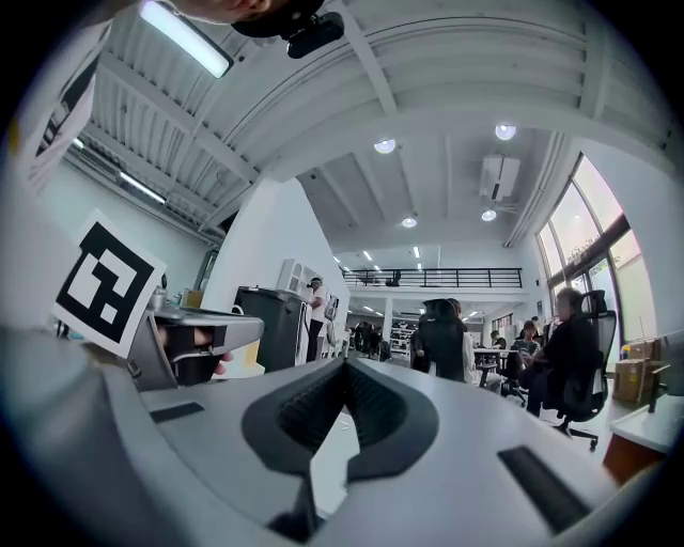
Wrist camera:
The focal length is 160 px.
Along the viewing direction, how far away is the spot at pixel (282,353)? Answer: 127 cm
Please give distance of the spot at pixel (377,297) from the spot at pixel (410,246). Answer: 256 cm
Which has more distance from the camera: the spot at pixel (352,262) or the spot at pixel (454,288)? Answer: the spot at pixel (352,262)
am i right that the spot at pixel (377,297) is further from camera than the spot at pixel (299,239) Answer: yep
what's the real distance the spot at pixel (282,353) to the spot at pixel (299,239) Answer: 245 cm
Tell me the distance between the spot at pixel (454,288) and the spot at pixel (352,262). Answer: 482 cm
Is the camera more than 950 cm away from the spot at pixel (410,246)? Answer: nope
